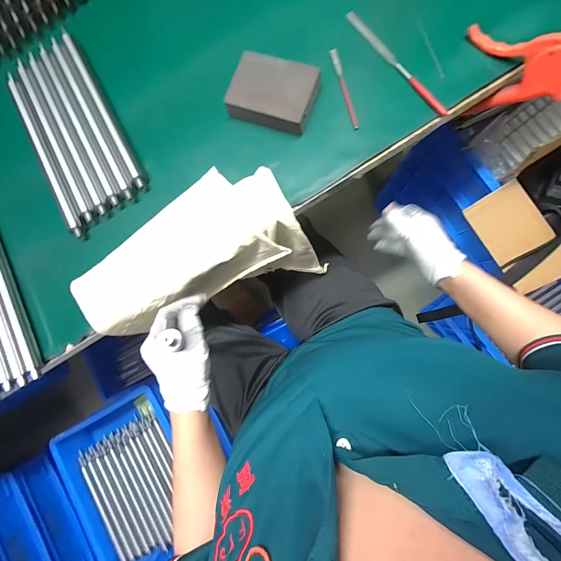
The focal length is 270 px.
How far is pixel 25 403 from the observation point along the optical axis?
3.586 feet

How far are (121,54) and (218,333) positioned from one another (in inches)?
17.81

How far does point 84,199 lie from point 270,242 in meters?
0.240

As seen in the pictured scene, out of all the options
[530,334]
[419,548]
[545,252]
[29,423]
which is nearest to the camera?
[419,548]

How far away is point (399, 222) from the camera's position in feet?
1.254

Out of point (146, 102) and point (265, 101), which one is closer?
point (265, 101)

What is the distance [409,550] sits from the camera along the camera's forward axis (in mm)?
133

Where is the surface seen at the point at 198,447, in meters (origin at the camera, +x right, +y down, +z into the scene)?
(-0.092, 0.186, 0.297)

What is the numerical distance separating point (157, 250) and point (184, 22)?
0.333 meters

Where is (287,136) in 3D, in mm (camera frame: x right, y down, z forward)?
(8, -176, 324)

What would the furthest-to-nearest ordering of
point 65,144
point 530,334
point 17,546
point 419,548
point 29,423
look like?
point 29,423
point 17,546
point 65,144
point 530,334
point 419,548

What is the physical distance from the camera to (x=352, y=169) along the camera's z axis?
30.8 cm

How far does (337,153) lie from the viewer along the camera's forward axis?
1.026ft

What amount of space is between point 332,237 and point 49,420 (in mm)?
1535

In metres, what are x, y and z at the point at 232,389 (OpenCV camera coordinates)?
(-0.082, 0.189, 0.462)

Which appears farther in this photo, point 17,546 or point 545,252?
point 17,546

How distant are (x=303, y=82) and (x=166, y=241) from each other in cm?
24.3

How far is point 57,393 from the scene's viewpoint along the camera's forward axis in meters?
1.200

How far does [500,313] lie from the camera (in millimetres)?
318

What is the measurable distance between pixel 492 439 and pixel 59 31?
65.1 centimetres

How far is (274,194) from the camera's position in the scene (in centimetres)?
30.7

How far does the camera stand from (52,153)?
0.347 m

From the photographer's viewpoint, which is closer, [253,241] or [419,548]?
[419,548]
